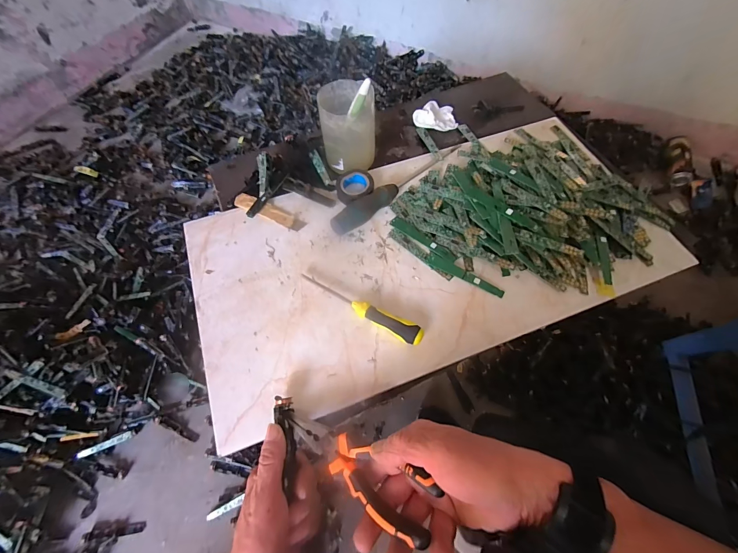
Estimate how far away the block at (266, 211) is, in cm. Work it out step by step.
Edge pixels: (235, 198), (295, 222)
True size parallel to the image plane ≈ 8.8 cm
Size in the image = √((295 - 235)² + (222 - 198)²) = 65 px
Focal length ≈ 330 px
Depth = focal length · true size / size in the image = 330 · 8.8 / 65 = 44.7 cm
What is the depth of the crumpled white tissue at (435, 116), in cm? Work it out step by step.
Edge pixels: (412, 116), (458, 124)
True size parallel to the image plane ≈ 7.7 cm
Size in the image = √((458 - 412)² + (124 - 116)²) = 47 px
Depth = focal length · true size / size in the image = 330 · 7.7 / 47 = 54.1 cm
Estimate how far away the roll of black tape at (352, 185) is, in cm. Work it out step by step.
Edge pixels: (336, 193), (372, 176)
True size parallel to the image plane ≈ 5.4 cm
Size in the image = √((372 - 336)² + (193 - 176)²) = 40 px
Depth = focal length · true size / size in the image = 330 · 5.4 / 40 = 44.6 cm
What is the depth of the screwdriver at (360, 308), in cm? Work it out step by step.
Edge pixels: (302, 277), (424, 332)
True size parallel to the image plane ≈ 14.9 cm
Size in the image = √((424 - 302)² + (332 - 277)²) = 134 px
Depth = focal length · true size / size in the image = 330 · 14.9 / 134 = 36.7 cm
